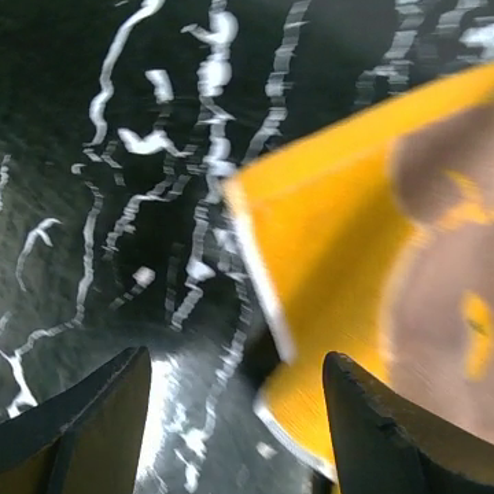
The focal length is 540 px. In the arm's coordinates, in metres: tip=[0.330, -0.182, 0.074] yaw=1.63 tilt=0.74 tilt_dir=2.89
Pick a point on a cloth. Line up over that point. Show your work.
Cloth: at (471, 239)
Spot straight below the gripper: (194, 323)
Gap right in the picture: about 0.115 m
Gap up in the picture: about 0.032 m
Picture right, in the arm's axes = (cos(yaw), sin(yaw)) = (cos(1.63), sin(1.63)) = (-0.059, 0.998)
Picture up, in the arm's axes = (-sin(yaw), cos(yaw)) = (-0.998, -0.059)
Move = gap right * picture right + gap up * picture up = 0.115 * (-0.059, 0.998) + 0.032 * (-0.998, -0.059) = (-0.039, 0.113) m
Goal = tip + move = (0.330, -0.182) + (-0.039, 0.113) = (0.291, -0.069) m
Length of the move = sqrt((-0.039)^2 + 0.113^2) = 0.120 m
Lined up before the move (within 0.02 m)? 0.120 >= 0.02, so no
